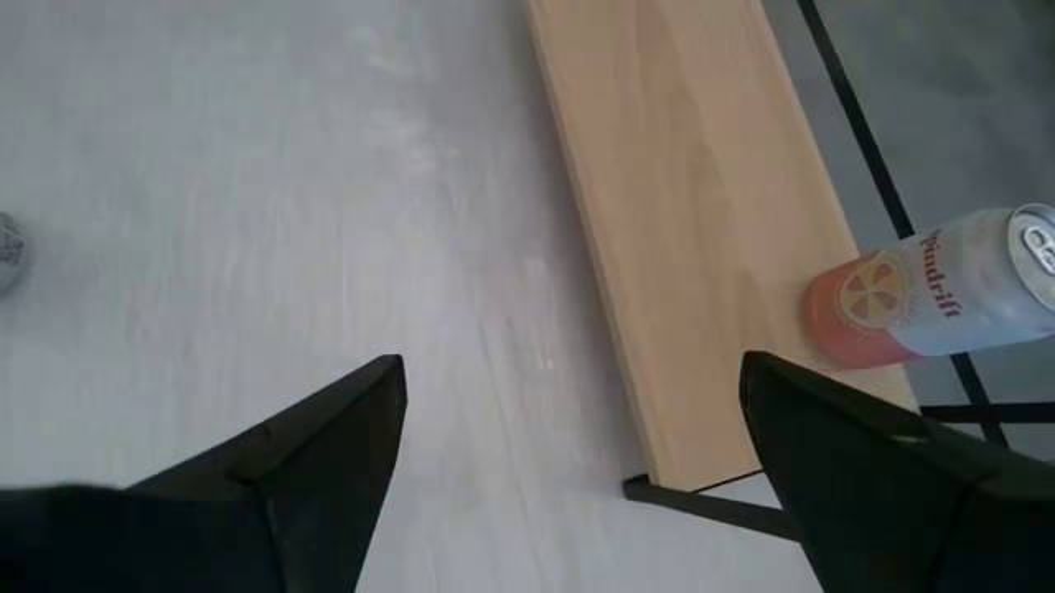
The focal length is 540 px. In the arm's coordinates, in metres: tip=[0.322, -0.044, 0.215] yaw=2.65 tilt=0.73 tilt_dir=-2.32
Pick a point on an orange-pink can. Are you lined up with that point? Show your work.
Orange-pink can: pixel (940, 297)
Going straight down, the gripper lands at: (460, 448)
Offset right in the picture ≈ 0.211 m
Offset up in the picture ≈ 0.063 m
Picture right, in the arm's axes = (cos(yaw), sin(yaw)) = (cos(2.65), sin(2.65)) = (-0.882, 0.472)
Picture up, in the arm's axes = (-sin(yaw), cos(yaw)) = (-0.472, -0.882)
Move = offset right · picture right + offset up · picture up = 0.211 · (-0.882, 0.472) + 0.063 · (-0.472, -0.882) = (-0.216, 0.044) m
Goal = tip + move = (0.322, -0.044) + (-0.216, 0.044) = (0.106, 0.000) m
Distance to move = √((-0.216)² + 0.044²) = 0.220 m
Lined up (within 0.02 m)? 0.220 ≥ 0.02, so no
